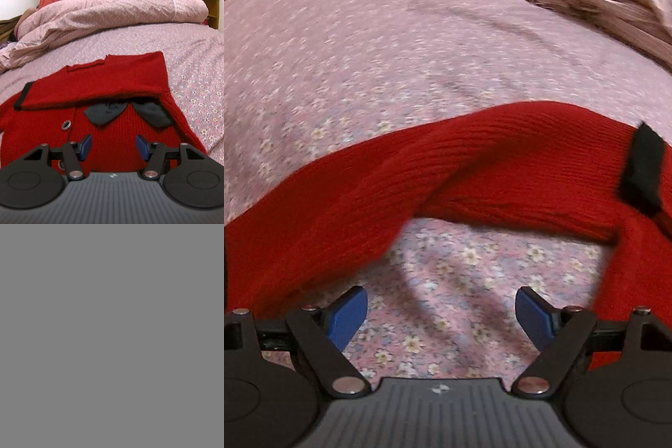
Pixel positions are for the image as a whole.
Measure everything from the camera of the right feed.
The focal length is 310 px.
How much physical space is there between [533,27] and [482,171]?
35.9 cm

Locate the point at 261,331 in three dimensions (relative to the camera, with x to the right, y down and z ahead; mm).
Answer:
(-58, 34, 81)

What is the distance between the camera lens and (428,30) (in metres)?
0.325

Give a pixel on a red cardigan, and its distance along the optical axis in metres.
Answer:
(483, 158), 0.194 metres

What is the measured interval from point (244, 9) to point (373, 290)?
450 mm

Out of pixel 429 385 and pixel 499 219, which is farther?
pixel 499 219

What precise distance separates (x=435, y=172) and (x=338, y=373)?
0.407ft

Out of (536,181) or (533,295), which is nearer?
(533,295)

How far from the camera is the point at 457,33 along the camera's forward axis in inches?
13.22

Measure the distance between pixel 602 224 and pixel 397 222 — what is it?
143mm

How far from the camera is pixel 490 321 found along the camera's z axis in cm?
17.6

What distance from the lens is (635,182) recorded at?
22.2 cm

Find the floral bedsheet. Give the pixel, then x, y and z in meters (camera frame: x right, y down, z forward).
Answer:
[357, 94], at (-0.074, -0.107, 0.237)

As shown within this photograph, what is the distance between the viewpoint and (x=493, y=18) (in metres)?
0.383

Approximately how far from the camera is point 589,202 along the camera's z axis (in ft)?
0.707

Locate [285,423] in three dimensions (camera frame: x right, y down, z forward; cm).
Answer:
(-3.0, 3.8, 4.4)

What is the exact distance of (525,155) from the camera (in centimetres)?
21.9

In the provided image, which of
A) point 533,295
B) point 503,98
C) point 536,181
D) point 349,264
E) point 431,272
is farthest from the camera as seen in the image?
point 503,98

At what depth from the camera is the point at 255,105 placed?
215 millimetres
